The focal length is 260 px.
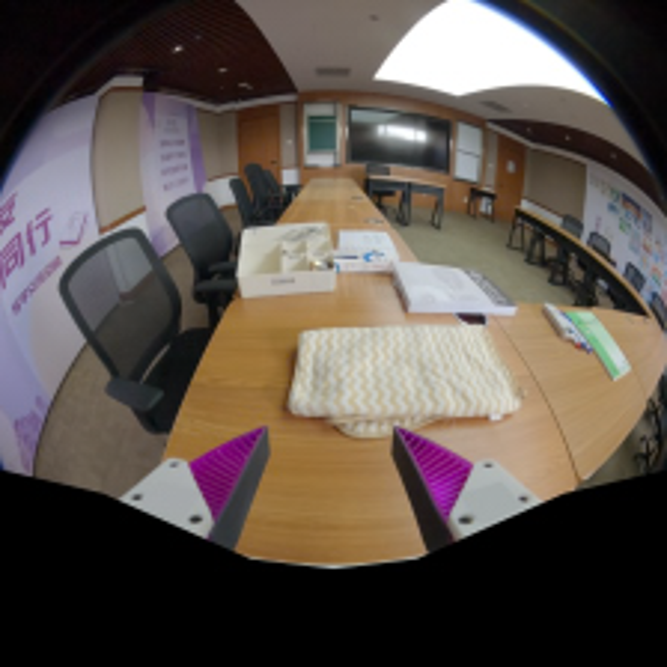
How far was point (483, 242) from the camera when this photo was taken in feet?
11.38

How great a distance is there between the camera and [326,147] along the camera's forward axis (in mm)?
4359

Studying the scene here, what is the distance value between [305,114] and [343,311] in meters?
5.50

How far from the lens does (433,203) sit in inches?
197.43

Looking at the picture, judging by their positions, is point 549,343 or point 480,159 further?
point 480,159

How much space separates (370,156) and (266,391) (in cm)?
565.5

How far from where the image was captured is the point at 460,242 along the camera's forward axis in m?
3.32

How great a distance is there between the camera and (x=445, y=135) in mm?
4026

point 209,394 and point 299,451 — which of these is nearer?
point 299,451

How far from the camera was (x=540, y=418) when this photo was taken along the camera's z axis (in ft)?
0.97

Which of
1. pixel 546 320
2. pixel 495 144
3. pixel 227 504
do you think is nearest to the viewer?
pixel 227 504

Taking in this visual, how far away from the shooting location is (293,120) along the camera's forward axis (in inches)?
155.18

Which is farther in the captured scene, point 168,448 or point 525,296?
point 525,296

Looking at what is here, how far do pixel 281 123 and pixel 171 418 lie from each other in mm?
5662

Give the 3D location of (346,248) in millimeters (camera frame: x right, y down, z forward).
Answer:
(40, -257, 770)

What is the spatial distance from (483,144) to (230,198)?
598.7cm

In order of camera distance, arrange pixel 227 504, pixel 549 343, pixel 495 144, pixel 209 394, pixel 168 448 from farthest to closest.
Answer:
1. pixel 495 144
2. pixel 549 343
3. pixel 209 394
4. pixel 168 448
5. pixel 227 504

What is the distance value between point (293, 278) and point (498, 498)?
538mm

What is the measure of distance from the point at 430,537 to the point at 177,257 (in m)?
3.83

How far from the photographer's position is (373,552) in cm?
18.5

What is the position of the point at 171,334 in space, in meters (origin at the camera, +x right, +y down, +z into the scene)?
(-0.667, 0.010, 0.920)

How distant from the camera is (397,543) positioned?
191mm

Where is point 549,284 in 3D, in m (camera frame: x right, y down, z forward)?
(2.878, -0.644, 2.516)
